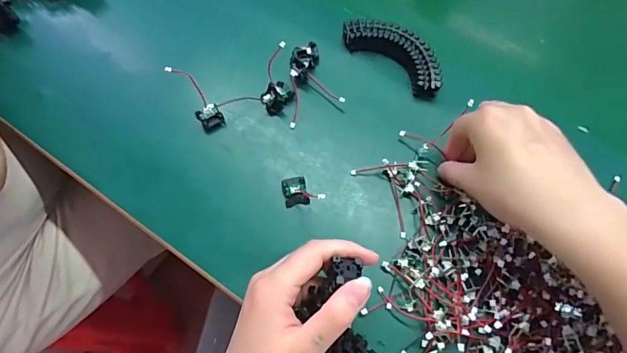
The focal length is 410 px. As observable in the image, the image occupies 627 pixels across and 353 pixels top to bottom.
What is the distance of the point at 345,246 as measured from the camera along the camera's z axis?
0.277m

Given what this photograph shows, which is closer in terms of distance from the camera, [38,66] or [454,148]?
[454,148]

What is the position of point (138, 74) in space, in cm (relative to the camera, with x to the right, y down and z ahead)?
(-17.8, -10.3, 41.7)

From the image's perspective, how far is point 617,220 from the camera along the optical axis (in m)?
0.235

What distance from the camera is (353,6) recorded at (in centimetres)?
45.3

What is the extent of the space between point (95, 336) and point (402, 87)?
816 mm

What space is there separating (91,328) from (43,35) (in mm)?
641

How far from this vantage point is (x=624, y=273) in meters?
0.226

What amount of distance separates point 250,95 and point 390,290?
0.713 feet

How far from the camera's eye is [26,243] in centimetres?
46.5

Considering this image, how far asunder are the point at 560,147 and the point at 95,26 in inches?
17.88

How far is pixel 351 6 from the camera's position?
17.79 inches

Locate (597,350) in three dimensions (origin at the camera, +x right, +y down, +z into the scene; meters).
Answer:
(0.195, 0.120, 0.284)

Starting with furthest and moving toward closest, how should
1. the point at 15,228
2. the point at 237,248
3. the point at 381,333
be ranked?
1. the point at 15,228
2. the point at 237,248
3. the point at 381,333

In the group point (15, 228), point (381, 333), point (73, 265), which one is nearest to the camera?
point (381, 333)

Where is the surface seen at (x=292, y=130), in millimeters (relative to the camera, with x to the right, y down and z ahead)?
(-20, -43, 386)

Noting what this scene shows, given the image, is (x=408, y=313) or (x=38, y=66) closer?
(x=408, y=313)

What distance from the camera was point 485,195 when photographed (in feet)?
0.921

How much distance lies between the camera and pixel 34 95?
0.406m

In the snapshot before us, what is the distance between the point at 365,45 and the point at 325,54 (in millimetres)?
41

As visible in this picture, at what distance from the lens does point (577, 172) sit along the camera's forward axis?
0.257 m

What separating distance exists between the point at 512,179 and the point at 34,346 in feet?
1.866

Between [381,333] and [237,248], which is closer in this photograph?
[381,333]
